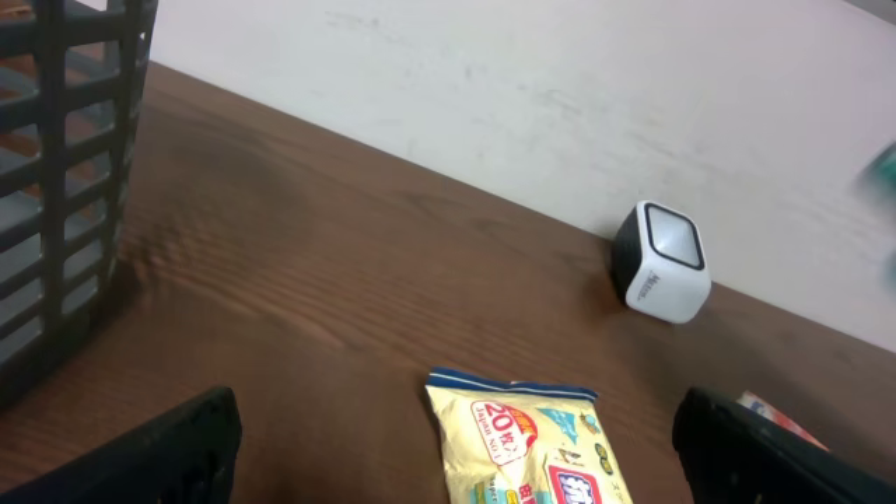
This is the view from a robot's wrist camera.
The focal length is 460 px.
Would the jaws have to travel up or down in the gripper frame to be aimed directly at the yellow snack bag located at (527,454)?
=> down
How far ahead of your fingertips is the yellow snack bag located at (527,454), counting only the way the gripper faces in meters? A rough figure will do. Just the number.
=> 0.11
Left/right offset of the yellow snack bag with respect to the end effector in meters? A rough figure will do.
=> right: 0.04
